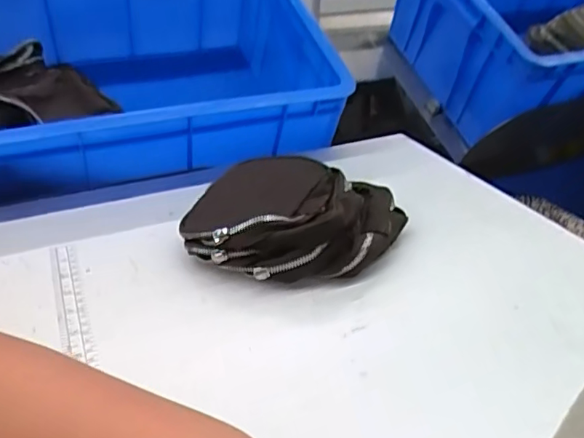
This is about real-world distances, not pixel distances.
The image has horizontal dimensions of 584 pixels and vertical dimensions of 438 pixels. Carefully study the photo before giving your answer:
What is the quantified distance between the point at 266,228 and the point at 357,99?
65.4 centimetres

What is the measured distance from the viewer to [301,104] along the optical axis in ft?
2.053

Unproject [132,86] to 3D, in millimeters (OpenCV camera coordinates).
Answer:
(-251, -207, 851)

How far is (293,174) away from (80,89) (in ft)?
0.989

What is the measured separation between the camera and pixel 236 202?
0.472 meters

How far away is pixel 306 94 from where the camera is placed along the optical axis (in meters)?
0.622

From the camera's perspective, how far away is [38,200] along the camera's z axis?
56.7 centimetres

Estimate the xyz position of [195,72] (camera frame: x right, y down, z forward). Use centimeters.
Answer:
(-16.1, -24.3, 90.0)

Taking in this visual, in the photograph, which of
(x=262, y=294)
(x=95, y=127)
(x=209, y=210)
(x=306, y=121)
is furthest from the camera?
(x=306, y=121)

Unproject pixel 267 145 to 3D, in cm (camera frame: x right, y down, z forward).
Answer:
(-3.0, -8.9, 65.6)

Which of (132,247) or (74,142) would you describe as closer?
(132,247)

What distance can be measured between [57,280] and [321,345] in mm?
224

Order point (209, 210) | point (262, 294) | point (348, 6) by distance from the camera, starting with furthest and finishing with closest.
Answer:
point (348, 6), point (209, 210), point (262, 294)

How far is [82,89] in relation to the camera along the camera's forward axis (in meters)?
0.635

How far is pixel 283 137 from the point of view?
0.658m

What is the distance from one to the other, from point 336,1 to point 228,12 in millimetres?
271

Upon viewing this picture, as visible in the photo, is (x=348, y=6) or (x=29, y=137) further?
(x=348, y=6)

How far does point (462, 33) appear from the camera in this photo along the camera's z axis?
869 mm

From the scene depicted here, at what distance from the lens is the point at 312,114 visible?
64.8cm

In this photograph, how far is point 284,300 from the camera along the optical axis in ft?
1.392

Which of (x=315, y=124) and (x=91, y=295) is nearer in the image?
(x=91, y=295)

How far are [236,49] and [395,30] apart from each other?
1.035 feet

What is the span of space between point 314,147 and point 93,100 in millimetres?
273
